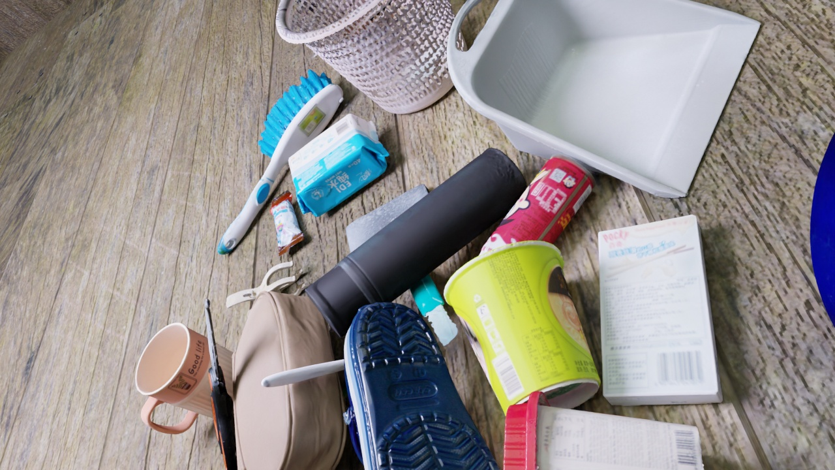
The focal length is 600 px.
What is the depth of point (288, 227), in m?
0.819
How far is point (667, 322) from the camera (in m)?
0.484
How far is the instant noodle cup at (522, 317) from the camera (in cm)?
50.8
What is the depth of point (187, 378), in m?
0.655
